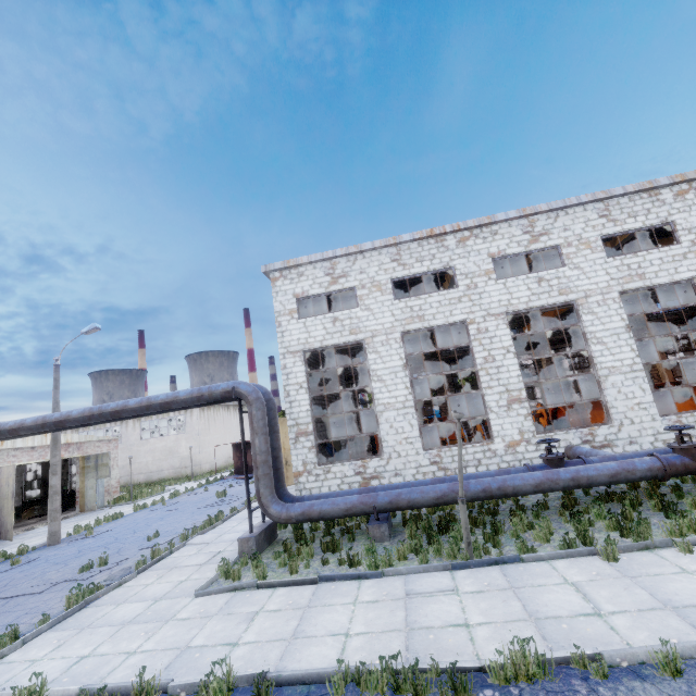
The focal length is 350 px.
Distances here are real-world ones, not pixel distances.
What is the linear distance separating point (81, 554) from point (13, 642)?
7.67 metres

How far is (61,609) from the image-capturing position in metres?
8.77

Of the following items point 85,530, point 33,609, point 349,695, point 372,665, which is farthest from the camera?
point 85,530

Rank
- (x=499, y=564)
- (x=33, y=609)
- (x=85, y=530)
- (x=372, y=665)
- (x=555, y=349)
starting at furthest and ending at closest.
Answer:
(x=555, y=349), (x=85, y=530), (x=33, y=609), (x=499, y=564), (x=372, y=665)

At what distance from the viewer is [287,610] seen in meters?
6.98

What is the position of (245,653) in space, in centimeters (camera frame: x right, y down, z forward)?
(-172, 511, 583)

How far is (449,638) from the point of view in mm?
5379

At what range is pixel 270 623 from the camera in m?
6.61

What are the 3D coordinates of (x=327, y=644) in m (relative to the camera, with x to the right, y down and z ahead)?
(-0.33, 4.83, 5.68)

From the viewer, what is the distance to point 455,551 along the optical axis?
8078 mm

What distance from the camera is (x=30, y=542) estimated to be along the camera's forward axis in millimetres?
17656

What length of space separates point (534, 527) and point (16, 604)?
46.8 ft

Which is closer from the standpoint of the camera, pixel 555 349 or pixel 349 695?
pixel 349 695

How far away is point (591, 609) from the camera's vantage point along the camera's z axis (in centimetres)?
554

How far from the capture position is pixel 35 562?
13.6 m

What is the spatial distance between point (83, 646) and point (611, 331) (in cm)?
1862

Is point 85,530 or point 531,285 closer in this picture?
point 531,285

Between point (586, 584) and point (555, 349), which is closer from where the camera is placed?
point (586, 584)

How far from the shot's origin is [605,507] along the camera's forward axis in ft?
29.6

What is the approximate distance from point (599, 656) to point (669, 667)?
28.2 inches

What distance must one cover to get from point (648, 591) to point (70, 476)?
37.1m

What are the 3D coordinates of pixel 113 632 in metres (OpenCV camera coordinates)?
(-4.86, 5.89, 7.21)

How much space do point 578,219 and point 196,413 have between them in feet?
125
